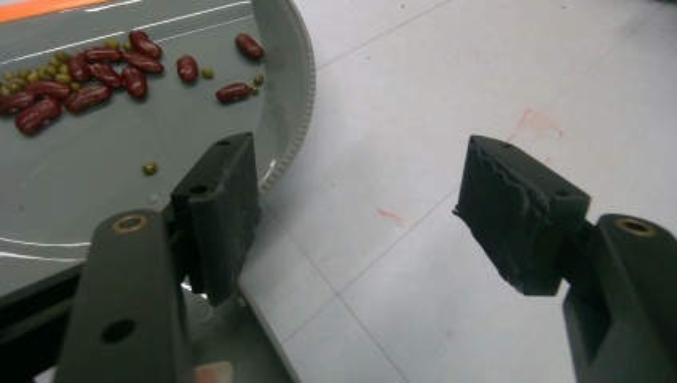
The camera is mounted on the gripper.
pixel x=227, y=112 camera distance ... 16 centimetres.
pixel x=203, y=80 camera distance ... 16 centimetres.
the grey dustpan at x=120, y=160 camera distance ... 14 centimetres.
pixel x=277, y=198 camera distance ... 15 centimetres.
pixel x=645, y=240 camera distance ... 6 centimetres.
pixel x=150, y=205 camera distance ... 14 centimetres.
